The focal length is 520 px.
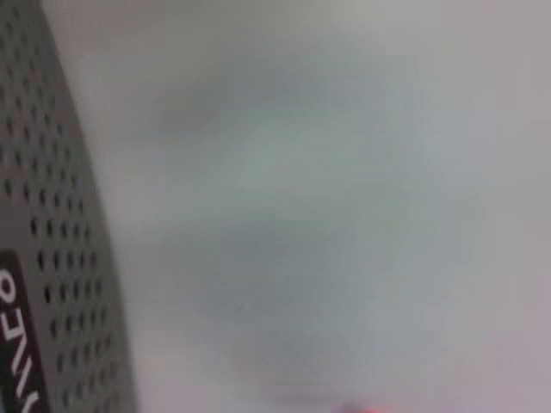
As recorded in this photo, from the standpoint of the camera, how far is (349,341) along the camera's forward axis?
0.751 ft

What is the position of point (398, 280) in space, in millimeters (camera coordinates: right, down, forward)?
(56, 31, 230)

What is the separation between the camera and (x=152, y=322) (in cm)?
23.2

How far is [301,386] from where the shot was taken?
0.749 ft

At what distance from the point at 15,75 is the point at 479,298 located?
0.200m

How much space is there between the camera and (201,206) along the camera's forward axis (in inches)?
9.20

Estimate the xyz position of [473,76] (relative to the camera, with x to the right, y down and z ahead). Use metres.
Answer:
(0.089, -0.059, 0.231)

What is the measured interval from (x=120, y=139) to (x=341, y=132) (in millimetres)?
99

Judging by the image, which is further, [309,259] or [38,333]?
[309,259]

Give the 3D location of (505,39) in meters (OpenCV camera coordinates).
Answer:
(0.103, -0.075, 0.231)

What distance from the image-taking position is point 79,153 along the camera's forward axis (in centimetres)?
21.5

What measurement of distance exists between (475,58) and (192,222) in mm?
144

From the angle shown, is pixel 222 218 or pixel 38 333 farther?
pixel 222 218

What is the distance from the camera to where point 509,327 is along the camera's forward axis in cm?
22.7

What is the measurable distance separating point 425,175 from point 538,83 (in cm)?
6.2

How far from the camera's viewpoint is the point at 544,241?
0.228 metres

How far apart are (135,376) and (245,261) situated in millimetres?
66

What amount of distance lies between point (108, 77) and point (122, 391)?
0.134 meters

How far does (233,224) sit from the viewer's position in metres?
0.233

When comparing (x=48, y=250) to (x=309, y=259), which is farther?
(x=309, y=259)

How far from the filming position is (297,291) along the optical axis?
23.1 centimetres
